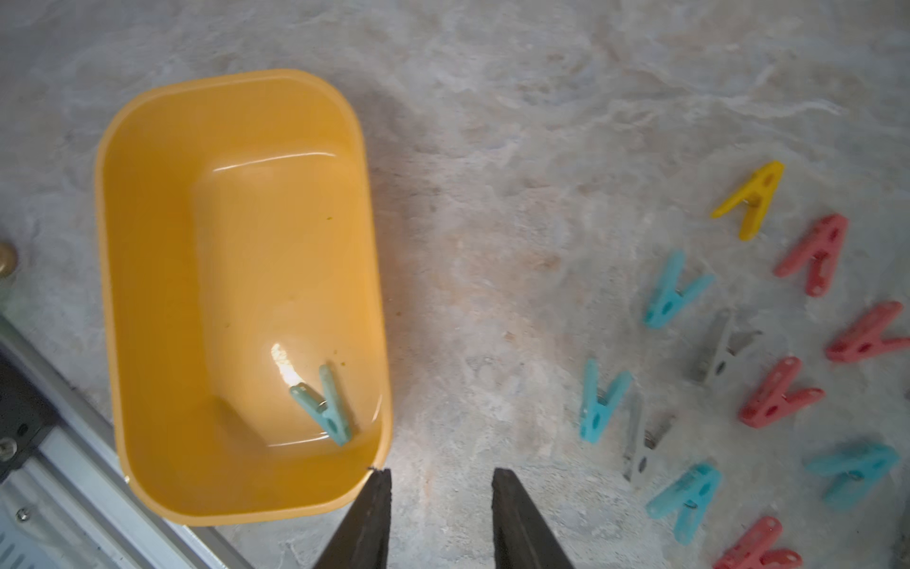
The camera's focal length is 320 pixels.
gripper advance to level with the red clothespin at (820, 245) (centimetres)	16.3
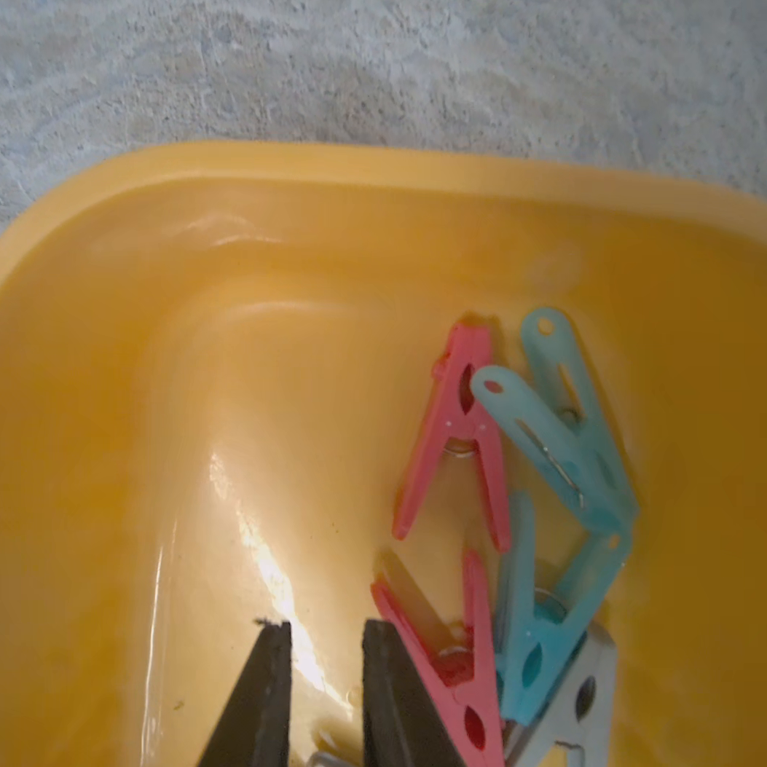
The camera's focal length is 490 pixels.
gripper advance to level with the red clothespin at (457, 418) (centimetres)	4.5
